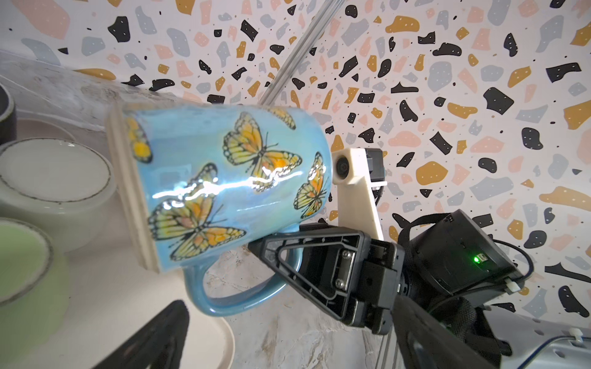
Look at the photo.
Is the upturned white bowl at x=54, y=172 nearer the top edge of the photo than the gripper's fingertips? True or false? True.
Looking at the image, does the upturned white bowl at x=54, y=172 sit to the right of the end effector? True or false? False.
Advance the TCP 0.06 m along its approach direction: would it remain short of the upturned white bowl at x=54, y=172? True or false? True.
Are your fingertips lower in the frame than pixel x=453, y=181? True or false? True.
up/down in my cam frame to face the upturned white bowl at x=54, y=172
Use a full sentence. Pointing the TCP at the upturned white bowl at x=54, y=172 means moving it in the image up.
